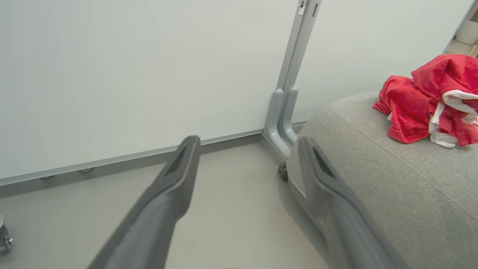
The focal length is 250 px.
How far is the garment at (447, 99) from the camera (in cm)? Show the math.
True size: about 16.4 cm
Endpoints: (443, 145), (452, 54)
Size in the image = sqrt((452 - 443)^2 + (145 - 54)^2) = 91 px
Depth = focal length * true size / size in the image = 250 * 16.4 / 91 = 45.1 cm
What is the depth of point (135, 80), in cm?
56.6
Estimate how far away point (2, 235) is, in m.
0.466
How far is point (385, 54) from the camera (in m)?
0.995
